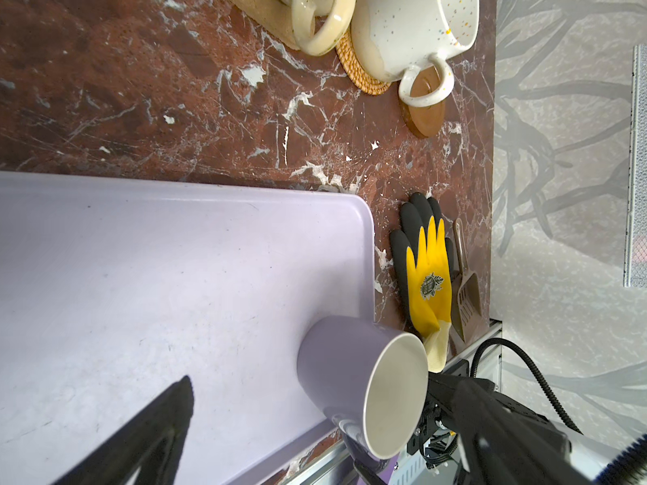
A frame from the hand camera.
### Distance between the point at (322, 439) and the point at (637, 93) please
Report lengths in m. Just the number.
0.620

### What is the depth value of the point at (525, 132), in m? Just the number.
0.606

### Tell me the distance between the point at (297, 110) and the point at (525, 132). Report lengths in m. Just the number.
0.603

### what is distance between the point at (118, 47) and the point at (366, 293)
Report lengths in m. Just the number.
0.281

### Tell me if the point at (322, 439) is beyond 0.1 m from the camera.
Yes

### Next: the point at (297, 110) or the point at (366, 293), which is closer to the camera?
point at (297, 110)

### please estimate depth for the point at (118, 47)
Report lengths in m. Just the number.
0.163

